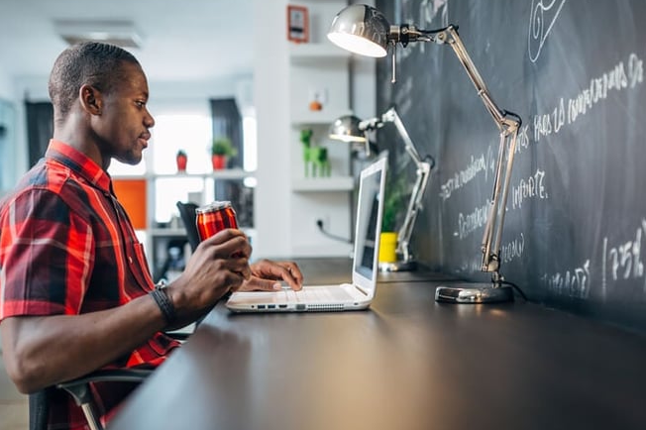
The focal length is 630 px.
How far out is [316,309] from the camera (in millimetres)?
1223

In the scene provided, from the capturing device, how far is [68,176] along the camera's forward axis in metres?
1.17

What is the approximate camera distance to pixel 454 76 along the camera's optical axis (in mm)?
1942

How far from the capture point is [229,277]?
1113 millimetres

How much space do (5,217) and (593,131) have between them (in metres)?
1.00

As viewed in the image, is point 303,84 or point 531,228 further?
point 303,84

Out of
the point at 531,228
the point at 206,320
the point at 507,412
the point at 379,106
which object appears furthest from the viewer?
the point at 379,106

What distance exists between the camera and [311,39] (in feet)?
11.7

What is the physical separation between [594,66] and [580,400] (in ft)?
2.09

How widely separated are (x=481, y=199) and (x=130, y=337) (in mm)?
997

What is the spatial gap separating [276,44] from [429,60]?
58.8 inches

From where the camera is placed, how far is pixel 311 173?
353 centimetres

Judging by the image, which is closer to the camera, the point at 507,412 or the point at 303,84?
the point at 507,412

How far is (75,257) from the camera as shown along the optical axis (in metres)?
1.07

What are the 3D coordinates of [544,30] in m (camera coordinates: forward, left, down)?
(1.23, -0.43, -0.36)

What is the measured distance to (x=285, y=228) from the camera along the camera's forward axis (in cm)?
361

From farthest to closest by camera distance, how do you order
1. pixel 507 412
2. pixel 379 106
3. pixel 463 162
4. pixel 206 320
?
pixel 379 106 → pixel 463 162 → pixel 206 320 → pixel 507 412

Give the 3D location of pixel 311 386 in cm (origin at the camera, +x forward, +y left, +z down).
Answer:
(66, 1, 18)

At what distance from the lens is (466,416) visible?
0.55 metres

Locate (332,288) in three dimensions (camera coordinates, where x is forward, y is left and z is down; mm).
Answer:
(1539, -22, 178)

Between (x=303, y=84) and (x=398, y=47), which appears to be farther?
(x=303, y=84)

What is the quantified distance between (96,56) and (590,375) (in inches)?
43.5

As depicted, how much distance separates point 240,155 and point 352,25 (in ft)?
24.2
